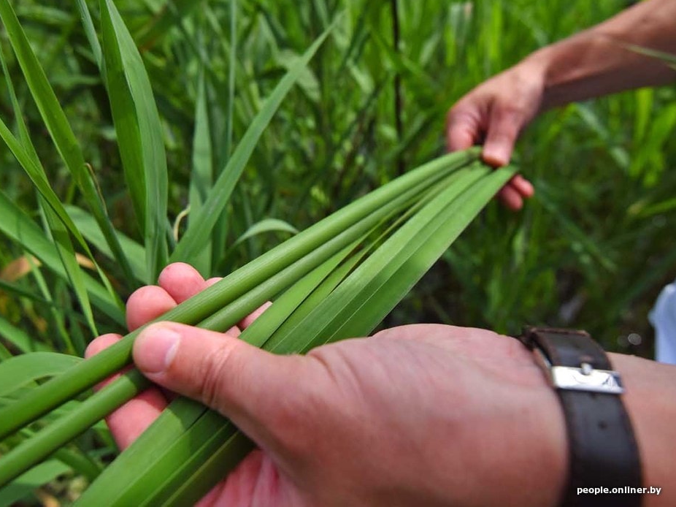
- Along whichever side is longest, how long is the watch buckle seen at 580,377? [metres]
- 0.026 m
